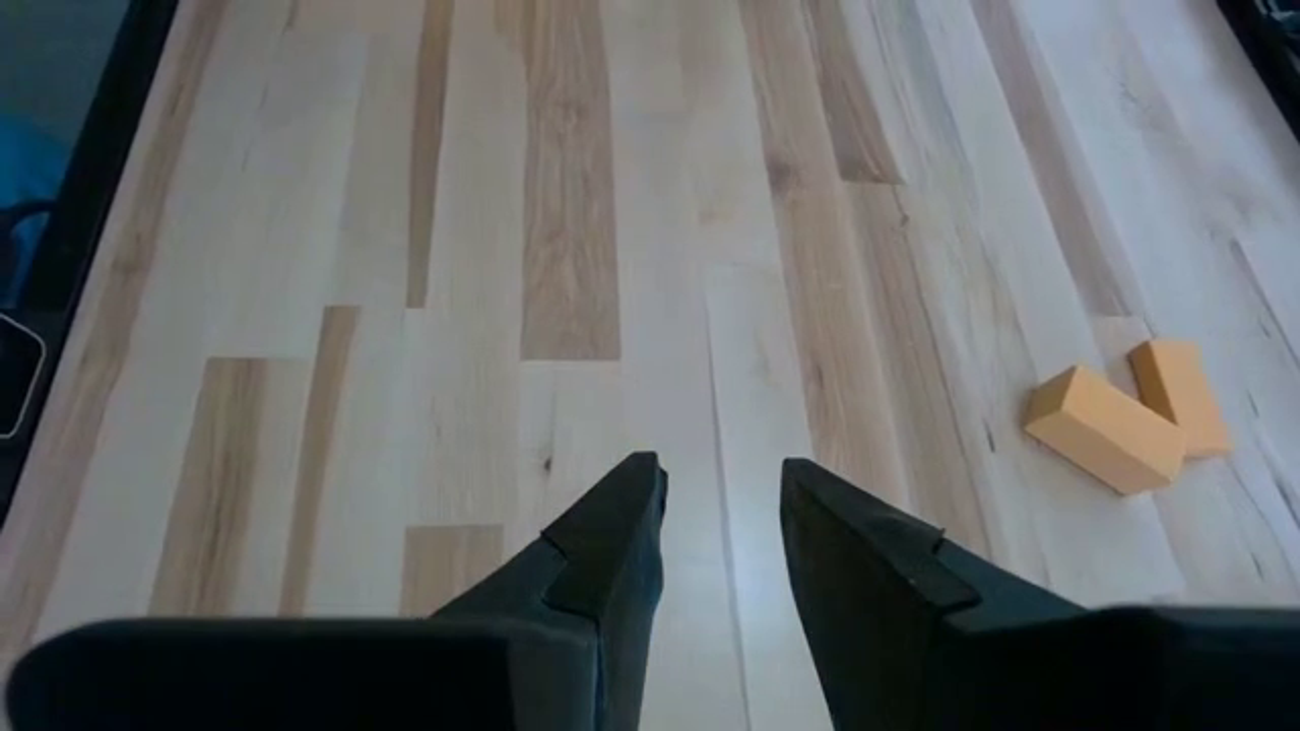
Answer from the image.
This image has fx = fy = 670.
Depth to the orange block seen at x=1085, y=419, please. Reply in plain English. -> About 305 millimetres from the camera.
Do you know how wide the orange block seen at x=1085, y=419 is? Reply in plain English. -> 39 millimetres or so.
